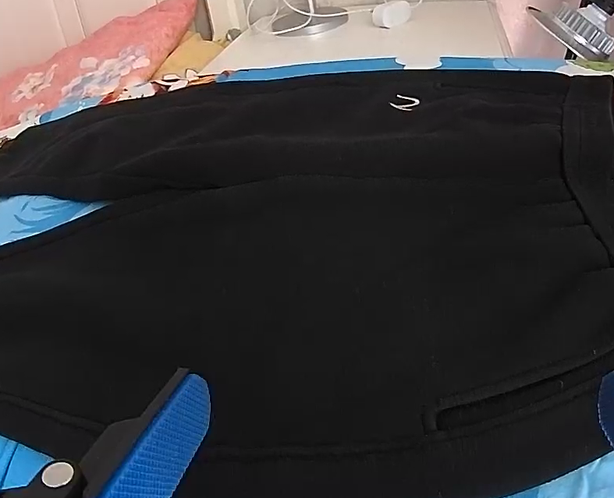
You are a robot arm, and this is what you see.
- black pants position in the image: column 324, row 270
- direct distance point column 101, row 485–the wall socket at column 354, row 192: no wall socket visible
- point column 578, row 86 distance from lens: 40 cm
